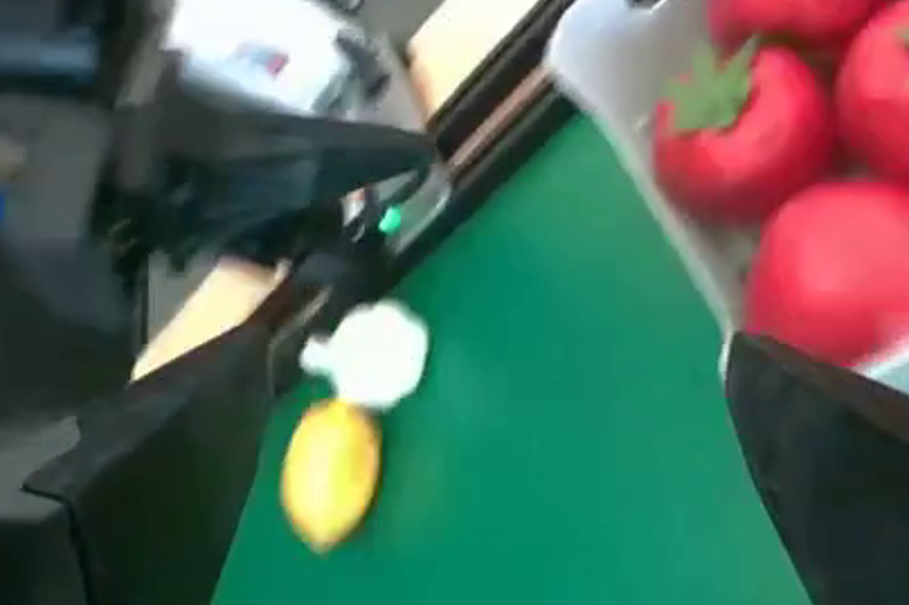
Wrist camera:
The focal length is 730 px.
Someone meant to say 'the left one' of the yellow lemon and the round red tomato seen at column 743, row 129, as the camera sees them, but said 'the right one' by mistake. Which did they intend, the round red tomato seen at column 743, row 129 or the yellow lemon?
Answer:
the yellow lemon
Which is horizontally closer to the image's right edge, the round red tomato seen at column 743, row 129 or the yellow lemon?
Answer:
the round red tomato
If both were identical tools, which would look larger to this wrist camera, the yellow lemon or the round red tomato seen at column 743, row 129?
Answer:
the round red tomato
